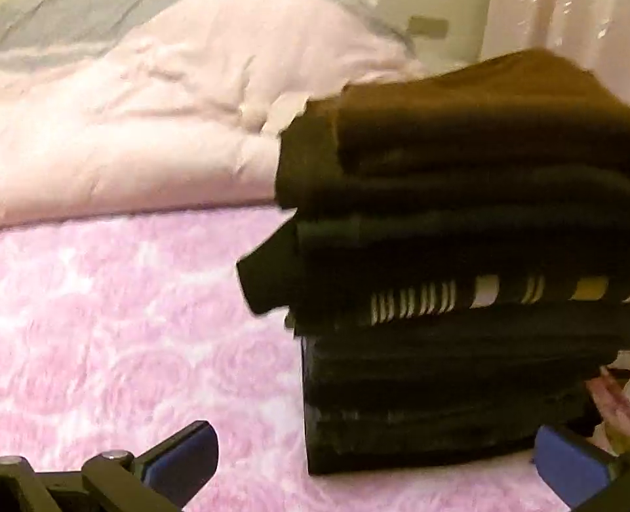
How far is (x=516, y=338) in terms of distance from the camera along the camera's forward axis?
392 millimetres

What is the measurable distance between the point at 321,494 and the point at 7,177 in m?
0.832

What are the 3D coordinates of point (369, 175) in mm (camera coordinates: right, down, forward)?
(35, -53, 313)

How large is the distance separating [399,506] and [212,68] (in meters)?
0.982

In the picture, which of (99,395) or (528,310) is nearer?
(528,310)

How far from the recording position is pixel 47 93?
40.65 inches

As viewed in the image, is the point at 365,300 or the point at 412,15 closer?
the point at 365,300

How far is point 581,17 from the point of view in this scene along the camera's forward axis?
3.943 ft

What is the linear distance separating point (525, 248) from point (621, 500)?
11.52 inches

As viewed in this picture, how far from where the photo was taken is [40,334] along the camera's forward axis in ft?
2.021

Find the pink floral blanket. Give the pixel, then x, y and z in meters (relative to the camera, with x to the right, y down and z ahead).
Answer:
(59, 349), at (-0.357, 0.116, 0.597)

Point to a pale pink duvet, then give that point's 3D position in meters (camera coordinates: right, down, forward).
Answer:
[158, 106], at (-0.336, -0.321, 0.961)

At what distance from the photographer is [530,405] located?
1.484 ft

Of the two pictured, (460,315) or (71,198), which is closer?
(460,315)

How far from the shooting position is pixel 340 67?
3.578 ft

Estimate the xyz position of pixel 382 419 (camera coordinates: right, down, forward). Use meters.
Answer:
(0.065, 0.160, 0.453)

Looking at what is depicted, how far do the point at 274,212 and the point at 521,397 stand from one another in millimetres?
567

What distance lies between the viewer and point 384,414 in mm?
453

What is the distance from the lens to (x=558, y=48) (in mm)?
1326
